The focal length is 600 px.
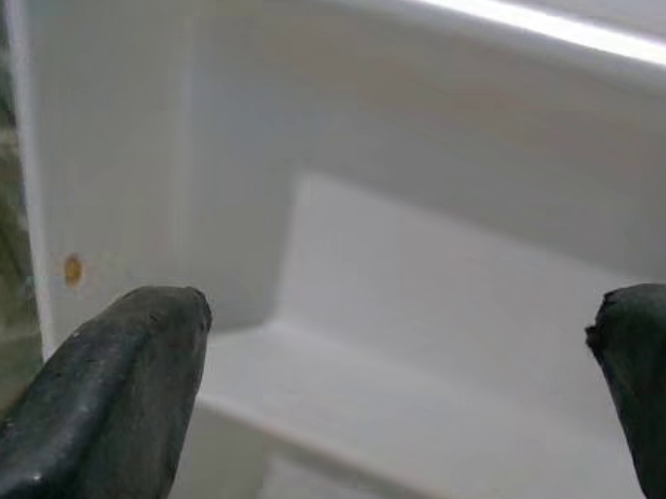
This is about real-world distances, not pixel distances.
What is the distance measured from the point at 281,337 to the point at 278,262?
1.64 inches

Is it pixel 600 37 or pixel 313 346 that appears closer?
pixel 600 37

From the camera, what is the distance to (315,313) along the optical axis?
300mm

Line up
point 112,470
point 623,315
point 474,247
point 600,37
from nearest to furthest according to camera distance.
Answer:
point 112,470 → point 623,315 → point 600,37 → point 474,247

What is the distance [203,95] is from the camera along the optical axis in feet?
0.855

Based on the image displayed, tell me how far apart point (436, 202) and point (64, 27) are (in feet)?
0.505

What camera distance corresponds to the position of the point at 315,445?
26.5 cm

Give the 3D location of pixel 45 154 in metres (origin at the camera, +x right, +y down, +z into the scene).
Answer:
(-0.112, -0.037, 0.238)

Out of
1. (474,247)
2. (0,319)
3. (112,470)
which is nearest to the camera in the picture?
(112,470)

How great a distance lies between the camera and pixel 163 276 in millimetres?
316

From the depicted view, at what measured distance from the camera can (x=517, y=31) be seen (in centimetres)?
17.5

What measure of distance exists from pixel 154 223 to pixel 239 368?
0.083 meters

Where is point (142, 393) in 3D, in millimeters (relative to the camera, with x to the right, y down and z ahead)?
(-22, 17, 71)

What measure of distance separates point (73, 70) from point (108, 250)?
0.291ft

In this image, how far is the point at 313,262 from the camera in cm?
28.7

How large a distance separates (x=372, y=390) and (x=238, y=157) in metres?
0.128

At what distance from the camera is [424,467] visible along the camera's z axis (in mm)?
259

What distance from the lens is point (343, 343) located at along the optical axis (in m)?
0.301

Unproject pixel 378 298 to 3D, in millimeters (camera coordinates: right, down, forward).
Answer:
(22, 24, 281)

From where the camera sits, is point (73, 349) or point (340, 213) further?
point (340, 213)

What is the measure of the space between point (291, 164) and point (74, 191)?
9.3 centimetres

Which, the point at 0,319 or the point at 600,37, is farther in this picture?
the point at 0,319

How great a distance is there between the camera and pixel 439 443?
0.883ft
